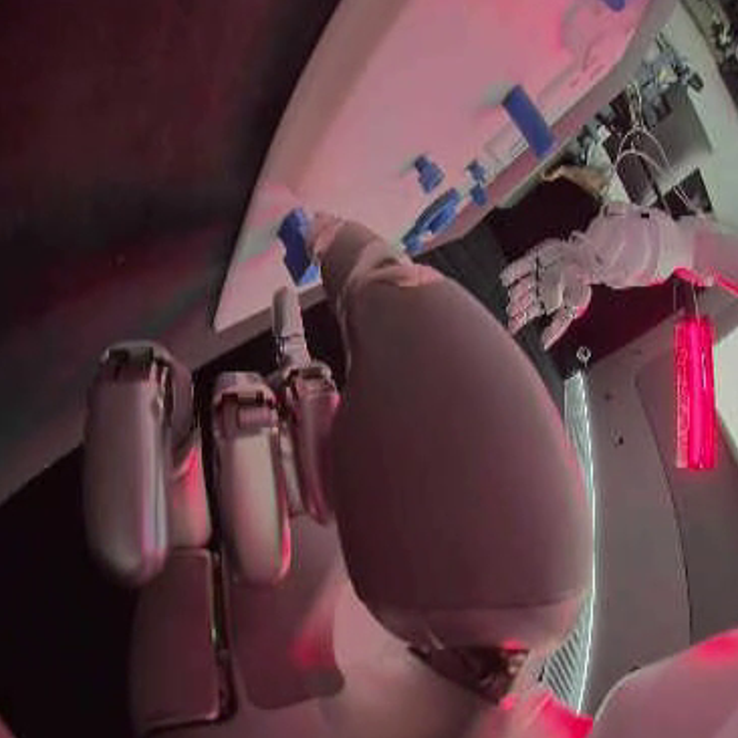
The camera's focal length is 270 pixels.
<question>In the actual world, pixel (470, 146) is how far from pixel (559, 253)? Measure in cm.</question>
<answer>30.9 cm</answer>
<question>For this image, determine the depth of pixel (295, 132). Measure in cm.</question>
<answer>7.7 cm</answer>
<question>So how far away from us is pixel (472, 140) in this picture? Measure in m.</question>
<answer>0.156 m</answer>
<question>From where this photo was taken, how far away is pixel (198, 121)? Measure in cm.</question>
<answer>5.6 cm</answer>
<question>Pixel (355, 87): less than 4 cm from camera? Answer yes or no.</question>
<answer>No</answer>
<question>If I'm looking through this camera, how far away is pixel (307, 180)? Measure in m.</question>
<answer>0.096 m</answer>
